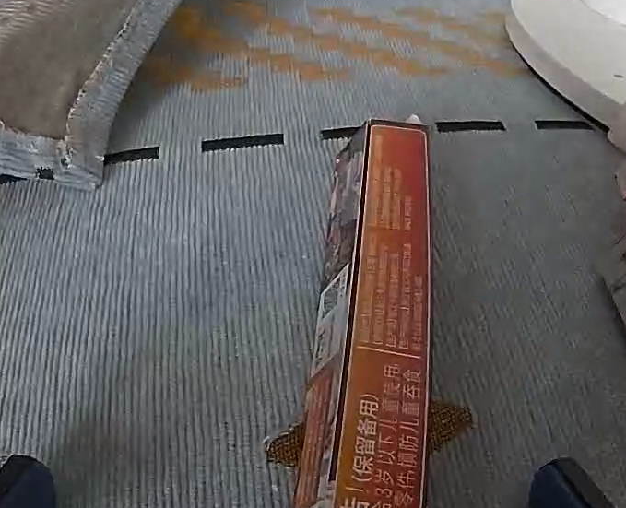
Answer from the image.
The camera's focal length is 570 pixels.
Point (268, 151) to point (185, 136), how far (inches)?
Best guess: 1.1 inches.
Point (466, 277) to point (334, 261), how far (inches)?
Best guess: 1.5 inches.
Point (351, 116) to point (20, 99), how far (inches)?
Best guess: 4.2 inches.
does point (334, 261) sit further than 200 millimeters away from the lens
no
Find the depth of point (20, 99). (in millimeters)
About 149 millimeters from the camera.
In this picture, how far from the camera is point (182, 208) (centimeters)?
Depth: 16.0 centimeters.
